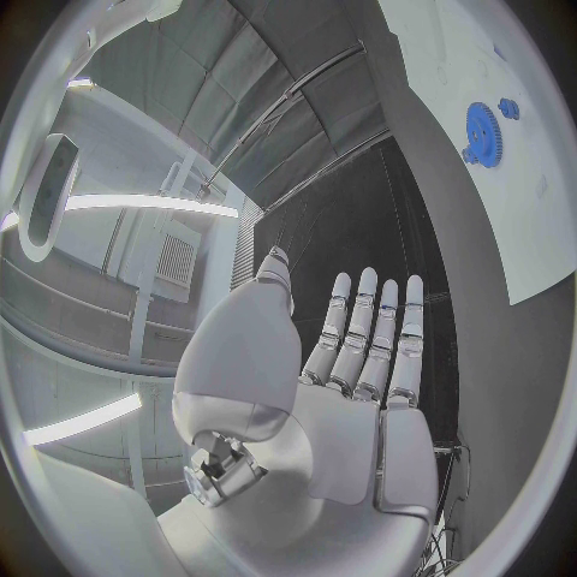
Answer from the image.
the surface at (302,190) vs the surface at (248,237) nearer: surface at (302,190)
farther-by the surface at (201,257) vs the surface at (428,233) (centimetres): 144.0
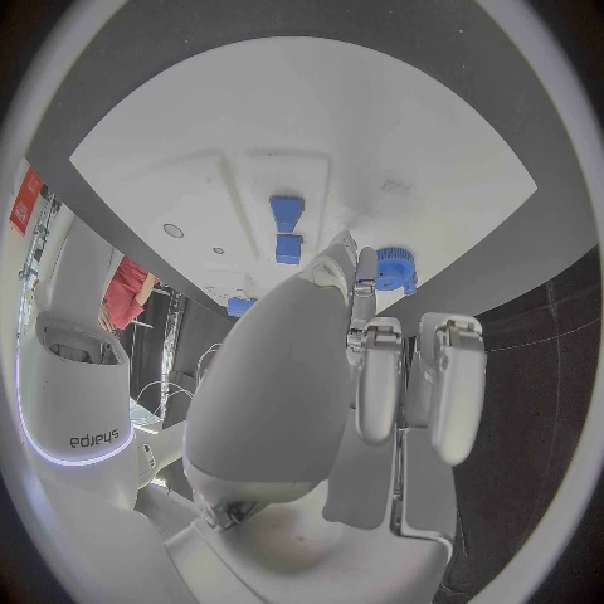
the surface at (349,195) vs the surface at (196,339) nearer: surface at (349,195)
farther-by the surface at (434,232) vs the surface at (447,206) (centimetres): 2.6
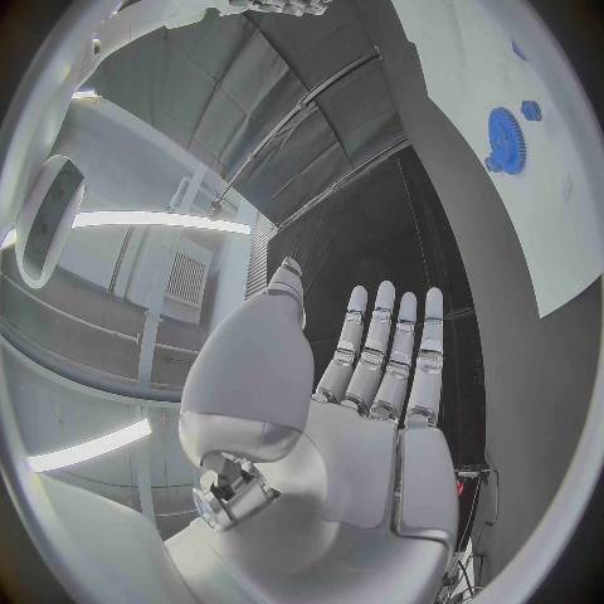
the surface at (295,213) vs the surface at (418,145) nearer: surface at (418,145)
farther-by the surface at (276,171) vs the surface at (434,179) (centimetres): 68.7
